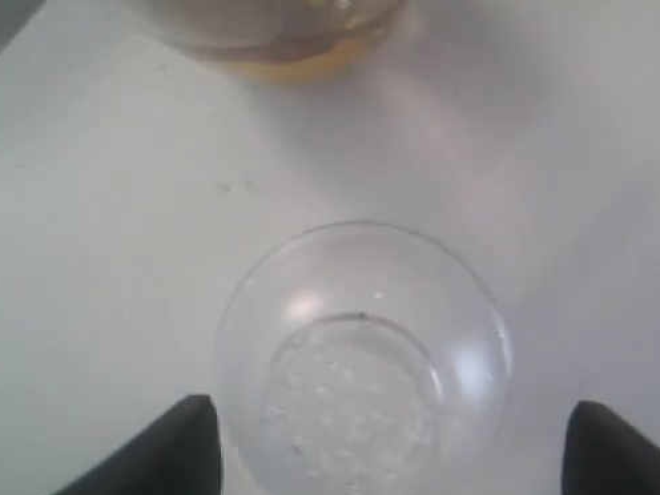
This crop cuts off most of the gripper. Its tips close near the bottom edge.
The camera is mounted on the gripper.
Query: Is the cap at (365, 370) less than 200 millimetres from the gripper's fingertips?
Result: yes
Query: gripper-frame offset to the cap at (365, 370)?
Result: left: 7 millimetres, down: 25 millimetres and forward: 89 millimetres
